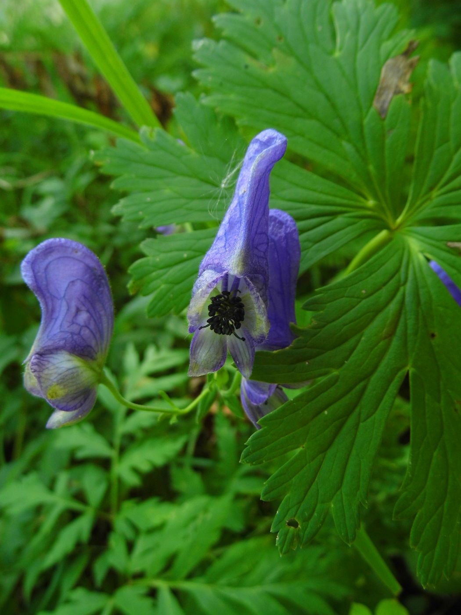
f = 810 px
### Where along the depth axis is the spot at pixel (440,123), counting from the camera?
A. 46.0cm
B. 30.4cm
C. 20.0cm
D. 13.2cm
D

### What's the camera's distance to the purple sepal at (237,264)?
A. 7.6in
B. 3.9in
B

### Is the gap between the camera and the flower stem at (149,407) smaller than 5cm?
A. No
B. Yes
A

